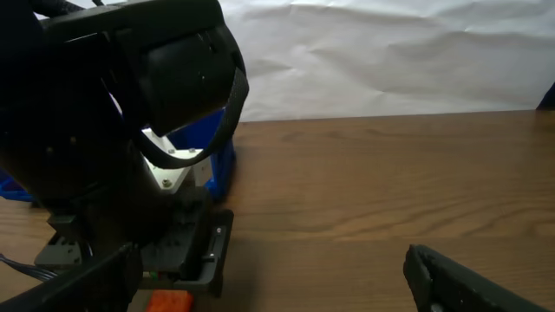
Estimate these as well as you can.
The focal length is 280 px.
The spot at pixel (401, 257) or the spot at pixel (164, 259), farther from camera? spot at pixel (401, 257)
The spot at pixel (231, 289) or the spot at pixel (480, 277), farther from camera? spot at pixel (231, 289)
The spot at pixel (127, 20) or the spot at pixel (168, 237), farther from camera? spot at pixel (168, 237)
